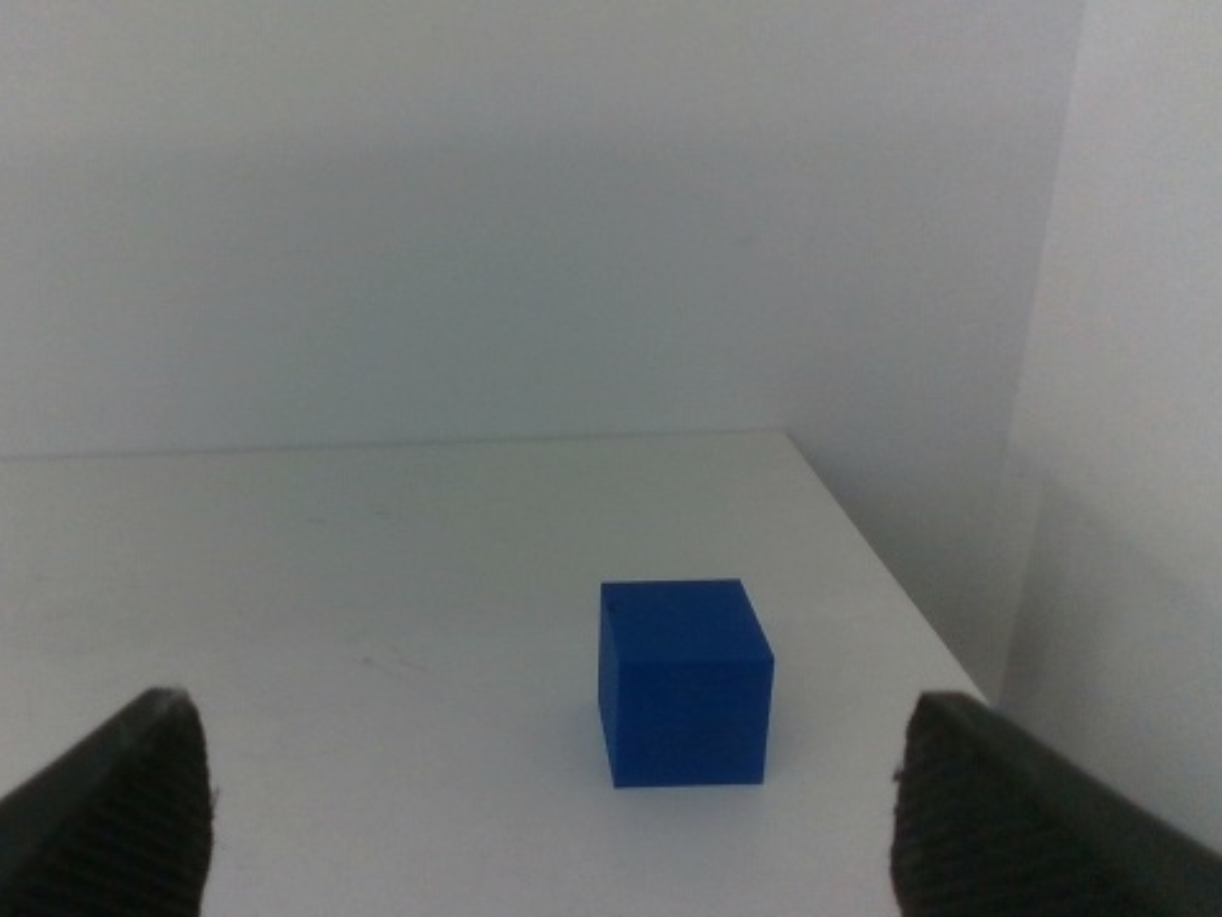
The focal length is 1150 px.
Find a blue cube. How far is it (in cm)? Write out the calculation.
Location: (686, 658)
Opposite edges: (686, 582), (686, 783)
Apparent size = 783 − 582 = 201 px
True size ≈ 6.7 cm
Distance from the camera = focal length × true size ÷ apparent size = 1150 × 6.7 ÷ 201 = 38.3 cm
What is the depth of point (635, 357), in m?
0.652
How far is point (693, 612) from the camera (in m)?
0.385
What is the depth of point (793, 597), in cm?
49.8
